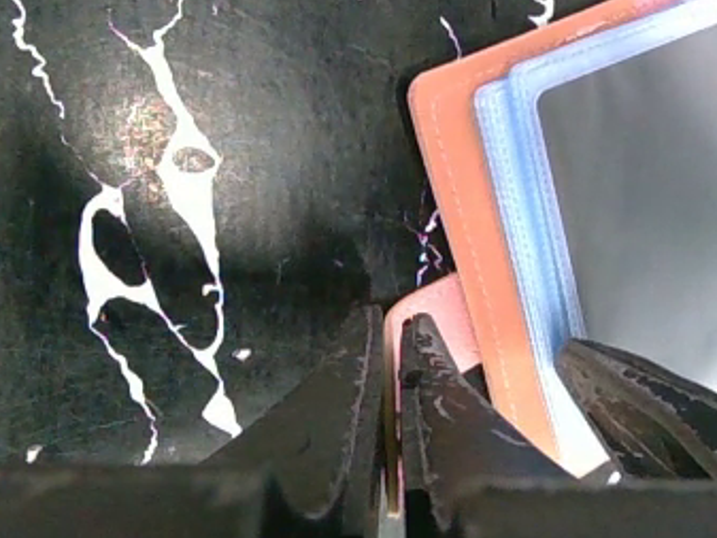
Operator: What's the distance from my viewpoint to the point at <252, 94>? I need it in inches. Leave out the unit.
Robot: 5.8
Operator: Estimate the distance from the camera to the point at <118, 160>. I need it in inches. Leave out the unit.
Robot: 5.5
Operator: what is distance of the point at <145, 330> to the camera
I need it in inches. Leave out the unit.
Robot: 5.9
Operator: Which object has the greater depth, the point at <281, 271> or the point at <692, 326>?
Robot: point at <692, 326>
Operator: distance between the point at <692, 326> and the point at <252, 94>? I need it in inches. Leave out the unit.
Robot: 4.6
